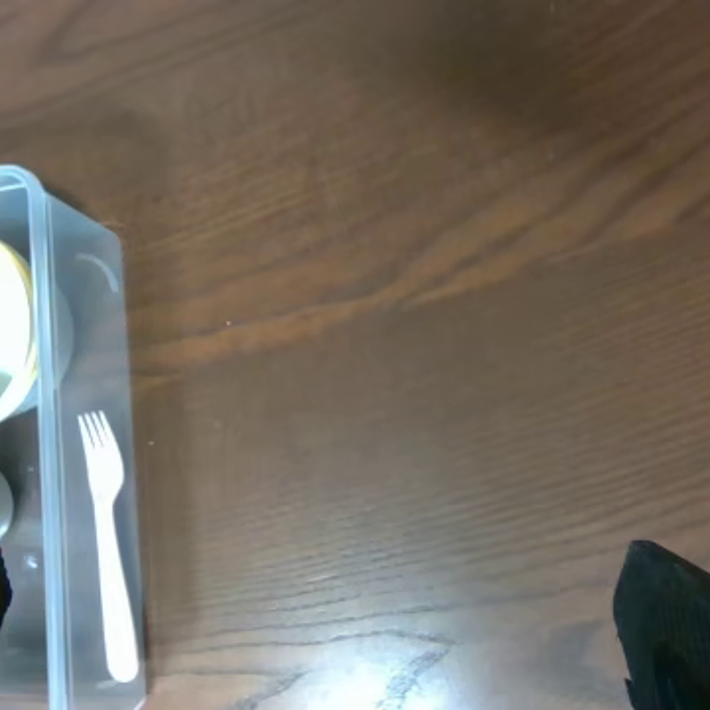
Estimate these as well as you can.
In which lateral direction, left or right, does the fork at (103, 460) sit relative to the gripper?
Horizontally, the fork at (103, 460) is offset from the gripper to the left.

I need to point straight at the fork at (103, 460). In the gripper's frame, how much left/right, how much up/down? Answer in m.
In the end effector's frame, pointing the fingers straight at the fork at (103, 460) calls for a shift of 0.114 m to the left and 0.134 m down.

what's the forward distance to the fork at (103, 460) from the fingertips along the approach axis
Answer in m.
Depth-wise, along the approach, the fork at (103, 460) lies in front of the fingers by 0.231 m.

